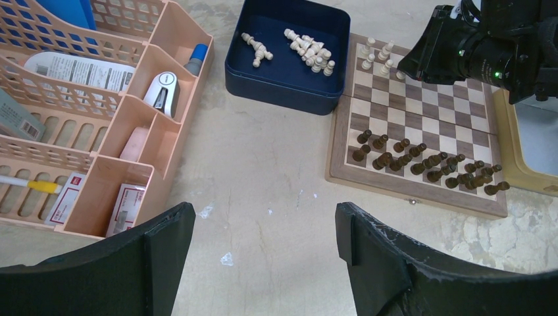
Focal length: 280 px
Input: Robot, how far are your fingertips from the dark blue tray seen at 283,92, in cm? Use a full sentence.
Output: The gap between the jaw tips and the dark blue tray seen at 283,92 is about 30.9 cm.
